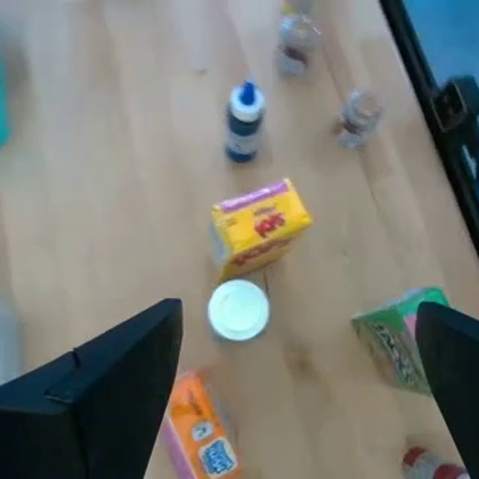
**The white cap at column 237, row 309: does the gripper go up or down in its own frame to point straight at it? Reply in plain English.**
For pointing at the white cap at column 237, row 309, the required vertical shift in the gripper's frame is down.

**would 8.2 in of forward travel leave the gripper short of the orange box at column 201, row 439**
nope

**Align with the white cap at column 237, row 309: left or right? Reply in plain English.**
With respect to the fingers, the white cap at column 237, row 309 is located on the left.

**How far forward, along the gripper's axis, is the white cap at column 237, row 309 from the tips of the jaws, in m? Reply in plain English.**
In the gripper's forward direction, the gap from the tips to the white cap at column 237, row 309 measures 0.186 m.

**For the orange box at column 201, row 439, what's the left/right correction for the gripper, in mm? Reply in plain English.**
I need to move sideways to line up with the orange box at column 201, row 439, and the move is 47 mm left.

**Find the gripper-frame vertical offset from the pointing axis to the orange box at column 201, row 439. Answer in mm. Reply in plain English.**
The up/down move of the end effector in its own frame that lines it up with the orange box at column 201, row 439 is 158 mm down.

